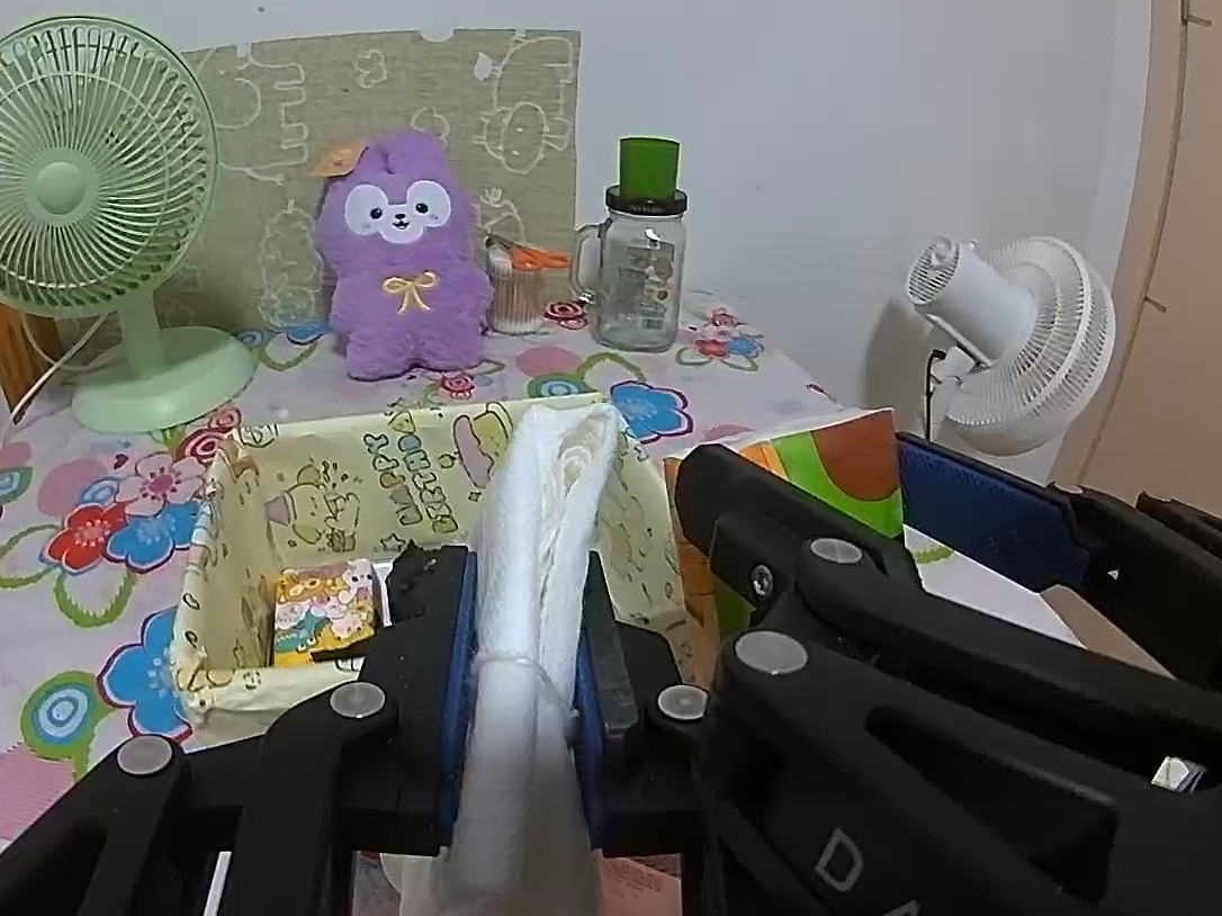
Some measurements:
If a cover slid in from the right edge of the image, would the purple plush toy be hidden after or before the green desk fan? Before
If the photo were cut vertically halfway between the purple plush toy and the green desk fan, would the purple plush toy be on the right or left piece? Right
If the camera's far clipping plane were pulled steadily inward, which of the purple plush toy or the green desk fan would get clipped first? The purple plush toy
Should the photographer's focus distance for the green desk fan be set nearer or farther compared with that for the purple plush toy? Nearer
